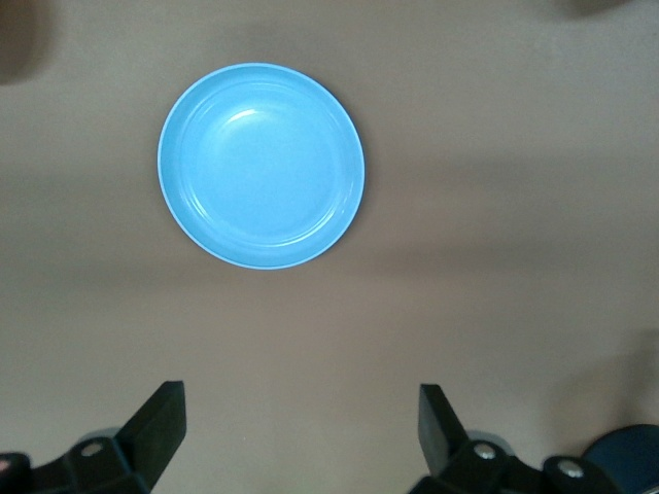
[request] depth of the point at (593, 132)
Use millimetres.
[reply] 393mm
[request] Out of the point at (315, 365) and the blue plate, which is closer in?
[reply] the blue plate
[request] Find the depth of the point at (328, 187). Use millimetres.
[reply] 405mm
